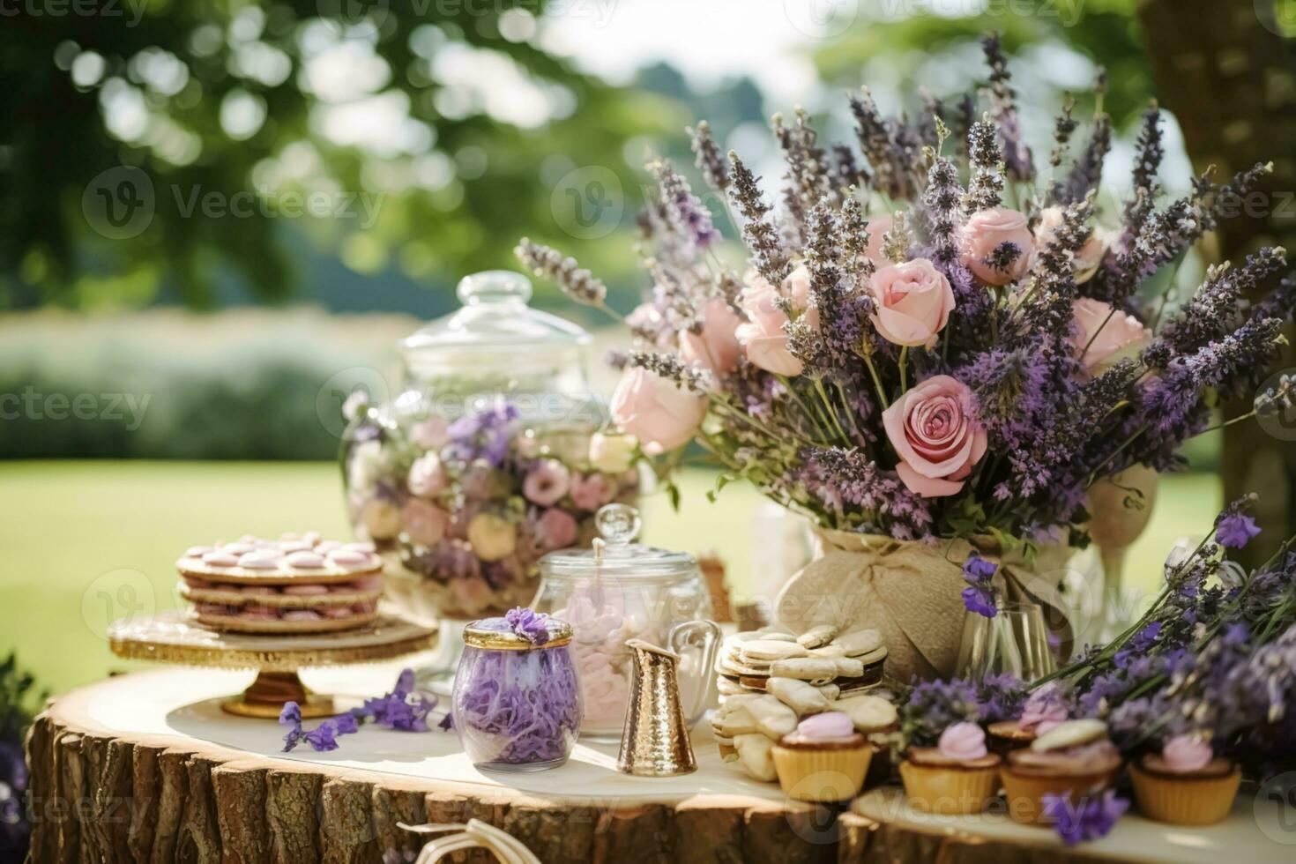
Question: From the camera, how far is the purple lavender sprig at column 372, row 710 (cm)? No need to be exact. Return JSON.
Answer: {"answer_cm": 115}

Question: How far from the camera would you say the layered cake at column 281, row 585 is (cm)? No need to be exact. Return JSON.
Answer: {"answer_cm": 118}

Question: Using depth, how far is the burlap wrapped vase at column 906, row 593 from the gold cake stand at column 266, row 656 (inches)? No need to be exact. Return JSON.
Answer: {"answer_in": 16}

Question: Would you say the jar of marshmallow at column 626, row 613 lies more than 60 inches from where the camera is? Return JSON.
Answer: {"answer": false}

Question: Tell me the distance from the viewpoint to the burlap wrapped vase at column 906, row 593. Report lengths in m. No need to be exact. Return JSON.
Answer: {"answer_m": 1.10}

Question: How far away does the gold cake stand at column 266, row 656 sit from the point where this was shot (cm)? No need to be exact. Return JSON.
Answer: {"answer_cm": 116}

